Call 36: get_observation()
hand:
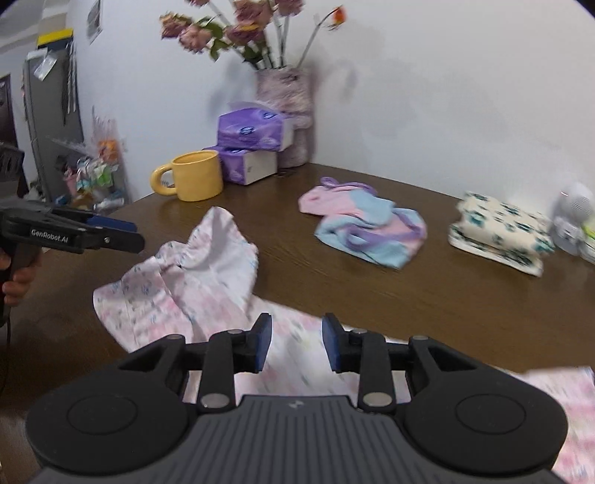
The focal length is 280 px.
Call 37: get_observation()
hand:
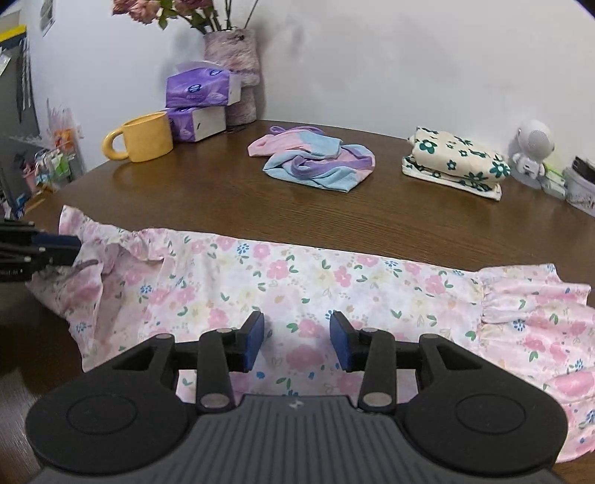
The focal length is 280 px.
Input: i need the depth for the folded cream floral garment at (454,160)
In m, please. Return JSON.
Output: {"answer_m": 0.329}
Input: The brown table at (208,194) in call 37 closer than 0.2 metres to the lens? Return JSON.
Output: {"answer": false}
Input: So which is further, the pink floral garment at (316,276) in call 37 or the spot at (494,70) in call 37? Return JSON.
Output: {"answer": "spot at (494,70) in call 37"}
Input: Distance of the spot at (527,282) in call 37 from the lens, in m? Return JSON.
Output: {"answer_m": 0.154}
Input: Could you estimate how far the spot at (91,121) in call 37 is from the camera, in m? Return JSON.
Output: {"answer_m": 1.048}
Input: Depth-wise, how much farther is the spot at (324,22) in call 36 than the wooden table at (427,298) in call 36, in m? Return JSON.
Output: {"answer_m": 0.217}
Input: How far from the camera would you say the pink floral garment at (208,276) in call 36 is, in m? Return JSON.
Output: {"answer_m": 0.301}
